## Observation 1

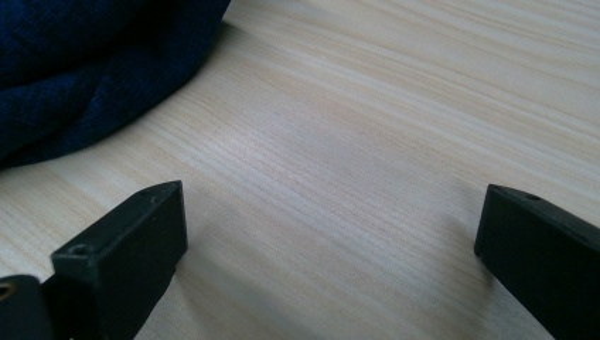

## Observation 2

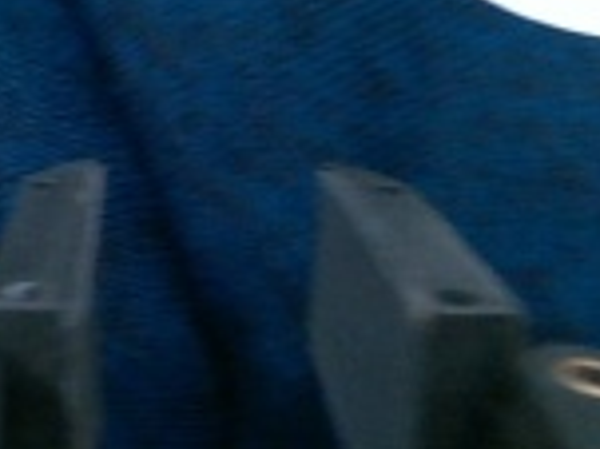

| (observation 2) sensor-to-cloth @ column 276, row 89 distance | 5 in. |
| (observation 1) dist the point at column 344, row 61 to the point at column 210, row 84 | 2 in. |
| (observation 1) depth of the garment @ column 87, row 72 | 4 in. |
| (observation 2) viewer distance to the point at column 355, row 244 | 3 in. |
